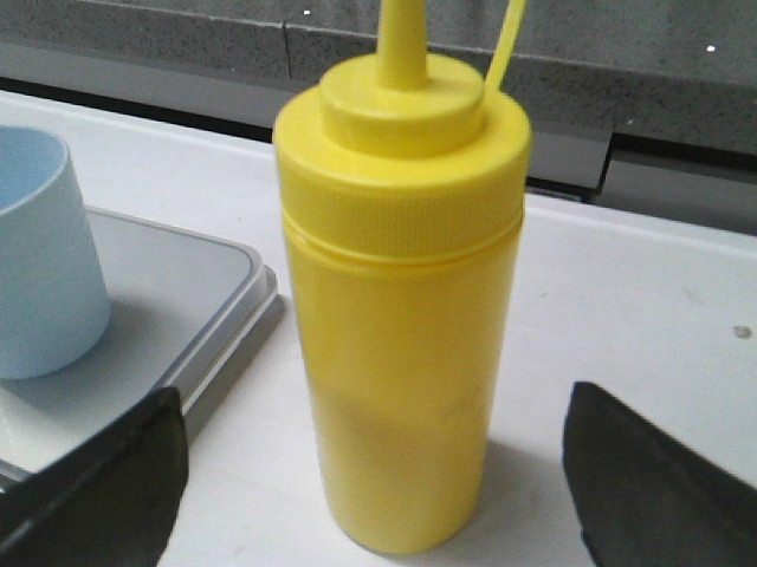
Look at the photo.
### Determine if the end effector, advanced 0.036 meters along its pointing direction, would still be short of the yellow bottle @ 403,152.
(A) Yes (B) No
B

### Which way, and how far, should the hand shift sideways to be centered on the scale @ 193,295?
(A) 0.090 meters to the right (B) 0.090 meters to the left
B

### The yellow bottle @ 403,152 - up or down from the gripper's centerline in the wrist image?
(A) down (B) up
B

### Along the line the hand is pointing, how far ahead of the fingertips does the scale @ 193,295 lie?
(A) 0.568 meters (B) 0.082 meters (C) 0.156 meters (D) 0.298 meters
C

